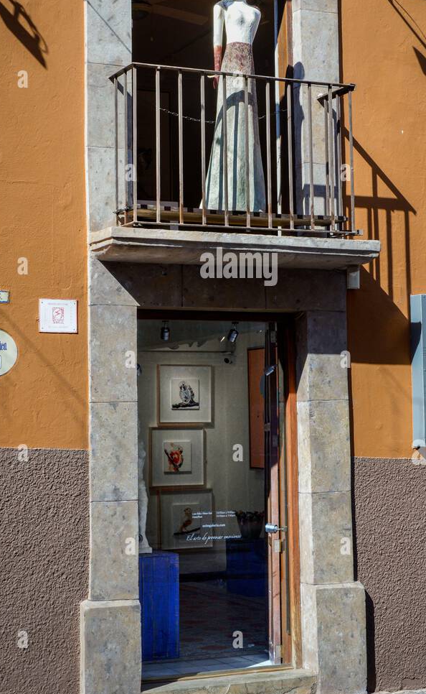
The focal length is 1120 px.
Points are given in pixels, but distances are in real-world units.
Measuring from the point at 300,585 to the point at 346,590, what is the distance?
33cm

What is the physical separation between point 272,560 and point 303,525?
45 centimetres

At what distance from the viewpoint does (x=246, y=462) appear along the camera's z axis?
12.6 m

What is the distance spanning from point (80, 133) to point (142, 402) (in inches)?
204

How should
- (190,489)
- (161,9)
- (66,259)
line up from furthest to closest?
(190,489) → (161,9) → (66,259)

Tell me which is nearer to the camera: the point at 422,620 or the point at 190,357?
the point at 422,620

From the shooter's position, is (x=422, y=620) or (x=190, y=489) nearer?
(x=422, y=620)

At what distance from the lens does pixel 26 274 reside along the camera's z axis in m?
7.13

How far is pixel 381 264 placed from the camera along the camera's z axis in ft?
27.0

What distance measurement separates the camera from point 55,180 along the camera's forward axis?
7.27m

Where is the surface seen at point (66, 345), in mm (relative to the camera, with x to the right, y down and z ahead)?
(-945, -13, 7221)

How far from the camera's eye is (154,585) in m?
7.85

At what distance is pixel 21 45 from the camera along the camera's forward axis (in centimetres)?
722

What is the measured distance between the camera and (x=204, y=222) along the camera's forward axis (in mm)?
7249

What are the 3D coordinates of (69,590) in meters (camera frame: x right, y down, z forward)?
(-0.90, 1.53, 7.10)

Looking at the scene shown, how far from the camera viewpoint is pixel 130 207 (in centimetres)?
722

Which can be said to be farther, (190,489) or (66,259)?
(190,489)

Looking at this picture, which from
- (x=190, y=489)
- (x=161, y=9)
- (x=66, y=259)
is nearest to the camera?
(x=66, y=259)

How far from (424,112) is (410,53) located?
463 mm

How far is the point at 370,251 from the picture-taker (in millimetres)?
7632

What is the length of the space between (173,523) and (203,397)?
1.46m

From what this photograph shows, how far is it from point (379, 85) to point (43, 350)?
10.8ft

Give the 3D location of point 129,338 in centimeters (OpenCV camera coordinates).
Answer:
(-55, -6, 737)
